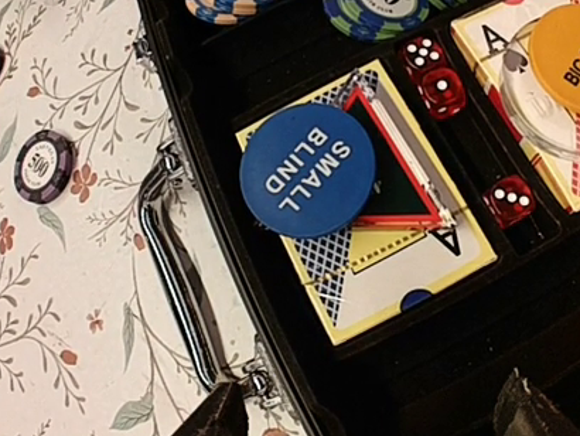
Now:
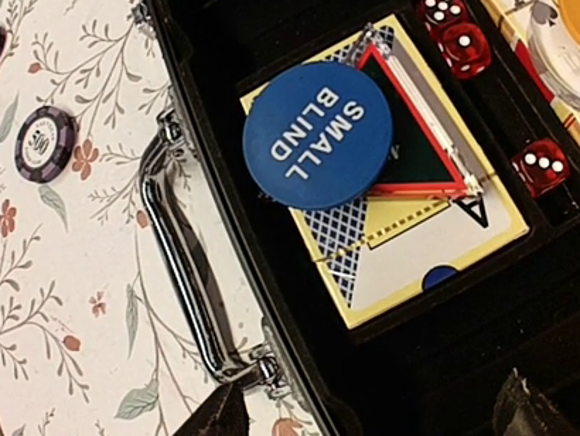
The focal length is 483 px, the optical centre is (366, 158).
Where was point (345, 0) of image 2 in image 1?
[333, 43]
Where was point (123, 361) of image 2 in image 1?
[119, 375]
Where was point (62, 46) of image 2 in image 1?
[61, 72]
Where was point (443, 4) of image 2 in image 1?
[423, 51]
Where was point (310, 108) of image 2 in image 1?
[301, 146]
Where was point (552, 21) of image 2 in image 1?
[522, 69]
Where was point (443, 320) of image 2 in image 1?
[419, 338]
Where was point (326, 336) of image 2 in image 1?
[313, 351]
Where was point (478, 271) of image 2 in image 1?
[451, 294]
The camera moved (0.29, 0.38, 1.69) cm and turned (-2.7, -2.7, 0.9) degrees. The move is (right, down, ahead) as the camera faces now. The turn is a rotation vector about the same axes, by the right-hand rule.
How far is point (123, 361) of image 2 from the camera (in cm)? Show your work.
Match in image 1: (119, 375)
Lens distortion: too large to triangulate
Depth ~ 17.6 cm
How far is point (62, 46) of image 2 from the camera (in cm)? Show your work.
Match in image 1: (61, 72)
Lens distortion: too large to triangulate
Depth ~ 22.8 cm
